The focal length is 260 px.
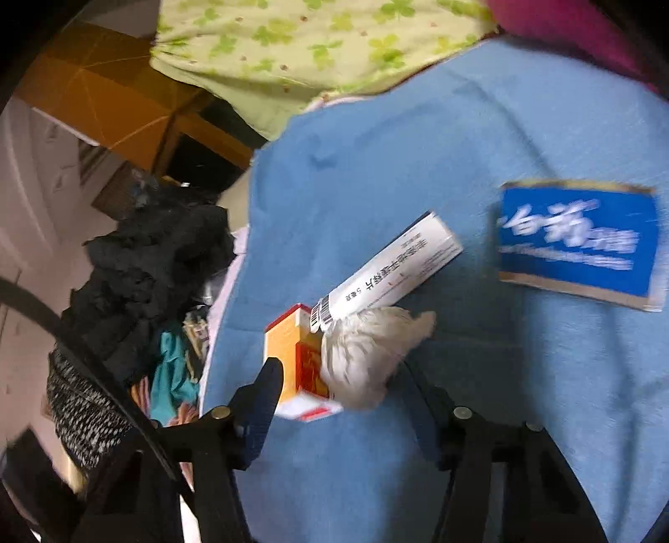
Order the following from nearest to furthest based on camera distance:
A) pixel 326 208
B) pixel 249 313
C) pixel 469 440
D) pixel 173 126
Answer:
pixel 469 440
pixel 326 208
pixel 249 313
pixel 173 126

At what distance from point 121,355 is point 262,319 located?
45.1cm

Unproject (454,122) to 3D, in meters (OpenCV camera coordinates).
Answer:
(0.124, -0.185, 0.209)

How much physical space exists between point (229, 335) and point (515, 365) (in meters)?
0.404

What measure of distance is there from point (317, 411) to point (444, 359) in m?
0.098

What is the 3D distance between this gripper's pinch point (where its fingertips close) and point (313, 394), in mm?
47

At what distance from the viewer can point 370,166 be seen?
0.980 feet

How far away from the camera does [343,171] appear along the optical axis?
35.1cm

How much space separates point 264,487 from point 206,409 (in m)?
0.222

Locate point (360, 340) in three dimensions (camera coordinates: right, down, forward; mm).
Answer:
(11, 23, 127)

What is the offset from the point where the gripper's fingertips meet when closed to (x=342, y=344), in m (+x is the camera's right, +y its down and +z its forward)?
(0.001, -0.010, 0.002)

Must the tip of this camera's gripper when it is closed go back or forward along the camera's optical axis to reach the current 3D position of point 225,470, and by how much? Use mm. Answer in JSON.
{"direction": "back", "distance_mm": 78}

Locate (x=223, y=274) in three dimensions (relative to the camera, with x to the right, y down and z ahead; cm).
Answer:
(-30.4, -5.3, 63.0)

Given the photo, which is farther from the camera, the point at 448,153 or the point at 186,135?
the point at 186,135

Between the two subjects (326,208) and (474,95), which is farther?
(326,208)

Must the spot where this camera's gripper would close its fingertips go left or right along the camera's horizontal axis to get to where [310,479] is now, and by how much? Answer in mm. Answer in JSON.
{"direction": "left", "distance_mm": 24}

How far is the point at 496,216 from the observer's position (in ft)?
0.475

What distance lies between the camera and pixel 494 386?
0.109 meters

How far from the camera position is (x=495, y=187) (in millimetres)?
151

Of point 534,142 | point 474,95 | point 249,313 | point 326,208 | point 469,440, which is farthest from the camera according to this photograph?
point 249,313

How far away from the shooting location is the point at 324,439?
17.7cm

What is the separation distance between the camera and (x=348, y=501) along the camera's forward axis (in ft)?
0.445

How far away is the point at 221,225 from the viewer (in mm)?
648

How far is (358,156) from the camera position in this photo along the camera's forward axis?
0.337m

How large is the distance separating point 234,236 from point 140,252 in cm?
27.6

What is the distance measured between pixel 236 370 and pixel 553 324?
358 millimetres
